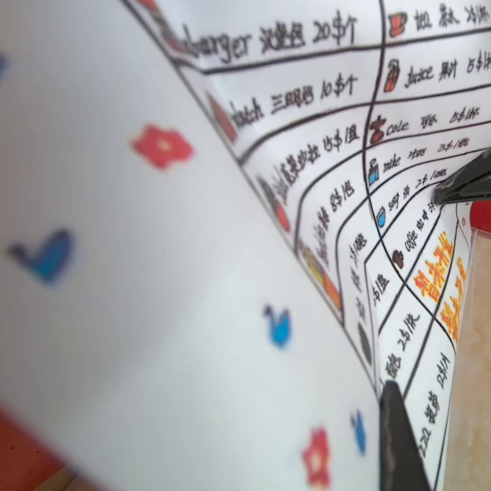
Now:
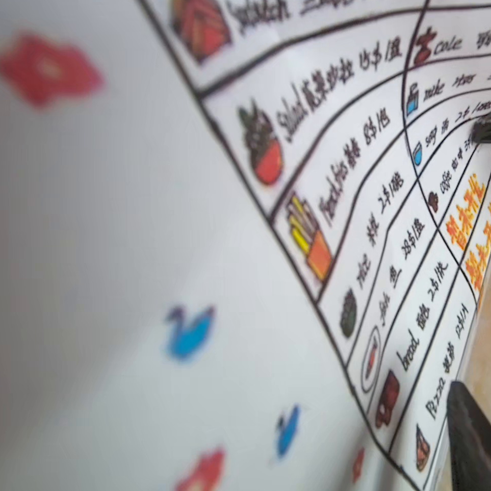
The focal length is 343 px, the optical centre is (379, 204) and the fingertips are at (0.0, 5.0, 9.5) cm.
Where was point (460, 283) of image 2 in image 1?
[437, 333]
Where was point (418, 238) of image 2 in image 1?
[382, 293]
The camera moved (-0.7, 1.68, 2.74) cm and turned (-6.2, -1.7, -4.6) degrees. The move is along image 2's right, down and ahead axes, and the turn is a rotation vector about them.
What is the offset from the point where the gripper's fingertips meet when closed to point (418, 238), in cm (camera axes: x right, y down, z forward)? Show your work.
Same point in image 1: (382, 293)
Lens distortion: small, but non-square pixels can throw off triangulation
Depth: about 12.8 cm
Right of the camera = (x - centre x) * depth / focal length = (418 - 379) * 12.8 / 343 = 1.5 cm
Down from the camera = (y - centre y) * depth / focal length = (238 - 204) * 12.8 / 343 = 1.3 cm
From the fingertips = (right, down, depth) - fingertips = (1.5, 1.3, 12.8) - (0.0, 5.0, 9.5) = (1.5, -3.7, 3.3) cm
Between the fingers? no
